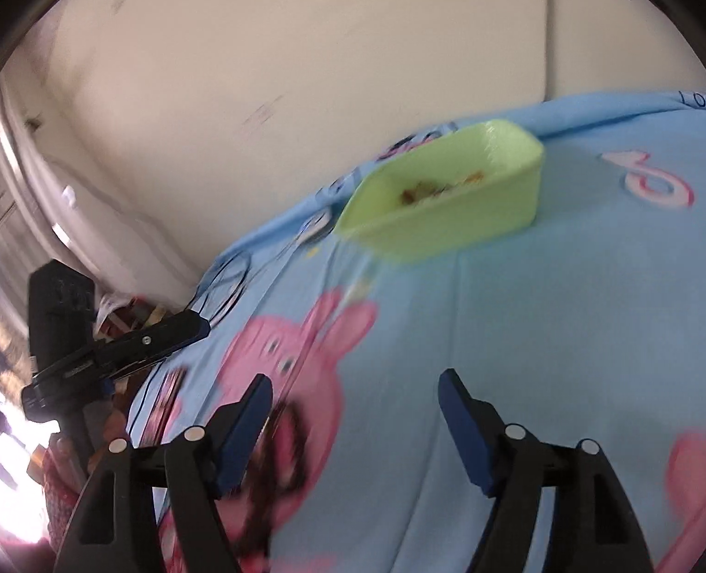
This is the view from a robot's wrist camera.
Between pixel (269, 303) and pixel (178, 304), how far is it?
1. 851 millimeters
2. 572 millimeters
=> 2
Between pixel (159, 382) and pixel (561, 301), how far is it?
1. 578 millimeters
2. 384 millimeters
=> 1
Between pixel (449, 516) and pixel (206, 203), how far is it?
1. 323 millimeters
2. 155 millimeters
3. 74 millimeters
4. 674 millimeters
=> 4
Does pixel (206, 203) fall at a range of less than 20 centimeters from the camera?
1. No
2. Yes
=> 1
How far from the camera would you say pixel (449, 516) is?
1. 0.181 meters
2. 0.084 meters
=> 2
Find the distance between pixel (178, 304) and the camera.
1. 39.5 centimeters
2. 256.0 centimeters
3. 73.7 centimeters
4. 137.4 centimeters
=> 3
